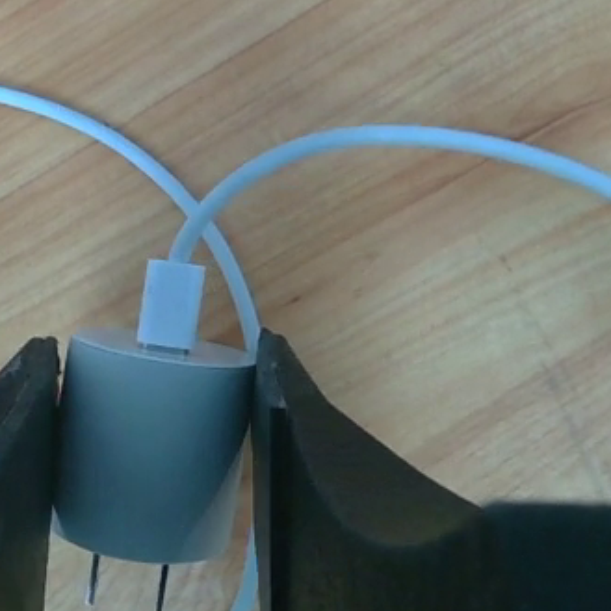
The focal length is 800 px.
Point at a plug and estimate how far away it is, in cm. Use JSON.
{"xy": [156, 398], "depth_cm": 12.3}
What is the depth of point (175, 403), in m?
0.123
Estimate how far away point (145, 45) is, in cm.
17.1
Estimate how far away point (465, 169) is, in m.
0.155
